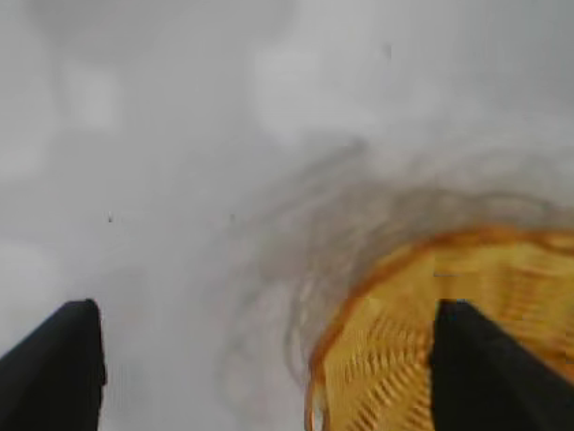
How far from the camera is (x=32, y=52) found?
0.912 feet

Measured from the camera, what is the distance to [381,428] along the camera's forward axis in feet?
0.822

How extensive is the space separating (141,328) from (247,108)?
0.106 m

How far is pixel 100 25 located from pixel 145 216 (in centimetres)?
8.0

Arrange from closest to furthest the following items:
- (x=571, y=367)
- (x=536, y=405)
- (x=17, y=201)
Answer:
(x=536, y=405), (x=571, y=367), (x=17, y=201)

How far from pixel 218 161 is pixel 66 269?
0.263 ft

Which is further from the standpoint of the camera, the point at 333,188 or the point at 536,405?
the point at 333,188

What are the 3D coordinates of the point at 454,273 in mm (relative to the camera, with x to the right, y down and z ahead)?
(57, 20, 242)

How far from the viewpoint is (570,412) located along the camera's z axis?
0.088 meters

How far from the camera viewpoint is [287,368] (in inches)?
12.35

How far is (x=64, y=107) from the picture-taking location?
283 mm

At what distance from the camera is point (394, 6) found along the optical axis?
0.919ft

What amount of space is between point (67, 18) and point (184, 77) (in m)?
0.051

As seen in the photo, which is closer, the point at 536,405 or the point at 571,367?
the point at 536,405

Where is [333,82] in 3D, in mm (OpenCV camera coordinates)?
(19, -54, 286)

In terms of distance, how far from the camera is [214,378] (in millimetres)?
314

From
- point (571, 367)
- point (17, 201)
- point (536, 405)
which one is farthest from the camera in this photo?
point (17, 201)

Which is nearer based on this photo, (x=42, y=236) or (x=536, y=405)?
(x=536, y=405)

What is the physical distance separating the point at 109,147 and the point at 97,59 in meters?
0.036

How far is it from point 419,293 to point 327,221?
2.61 inches

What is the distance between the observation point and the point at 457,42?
284 millimetres

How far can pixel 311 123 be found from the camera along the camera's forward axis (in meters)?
0.290

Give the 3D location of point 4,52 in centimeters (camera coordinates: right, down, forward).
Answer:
(-11.3, -6.5, 27.8)
